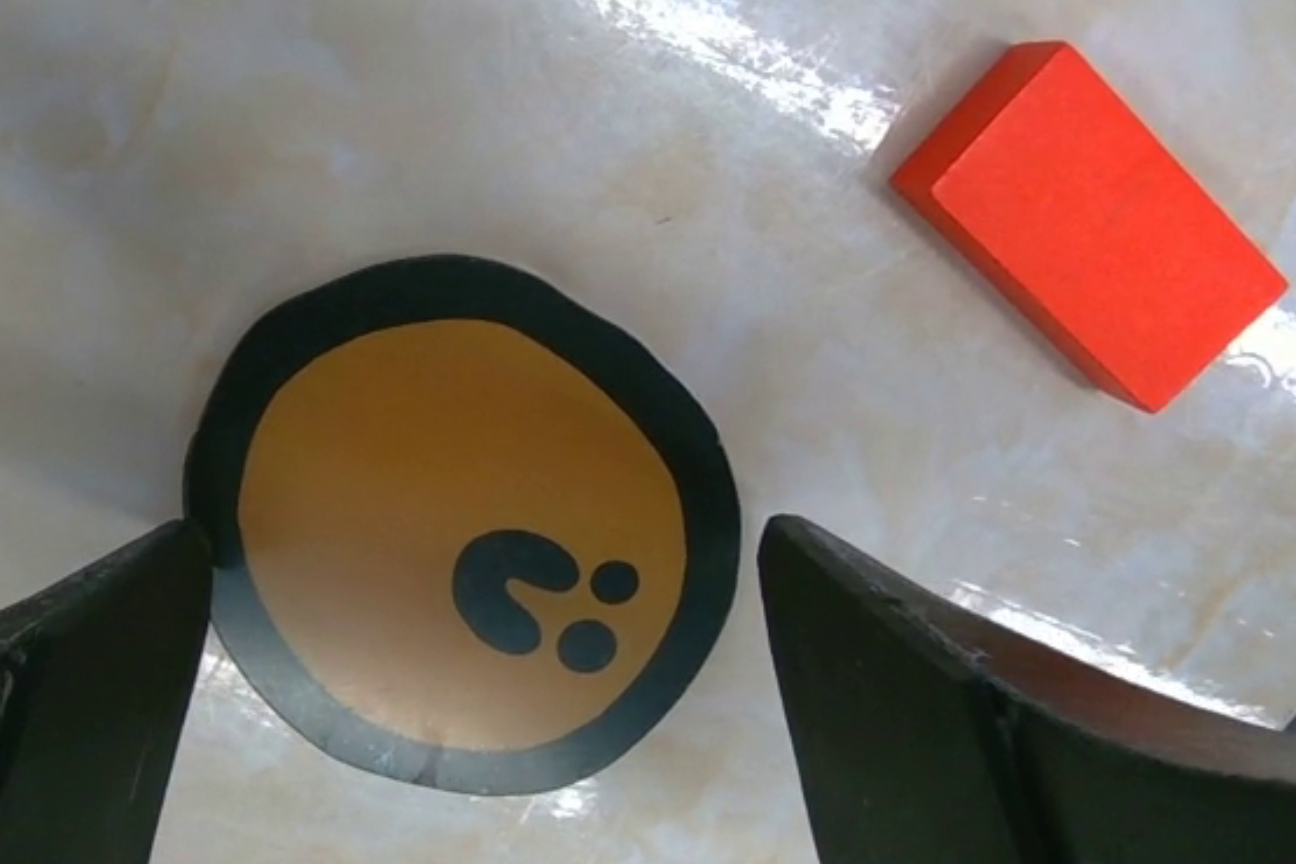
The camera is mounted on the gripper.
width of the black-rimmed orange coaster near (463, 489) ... 89mm
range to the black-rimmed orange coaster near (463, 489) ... 152mm
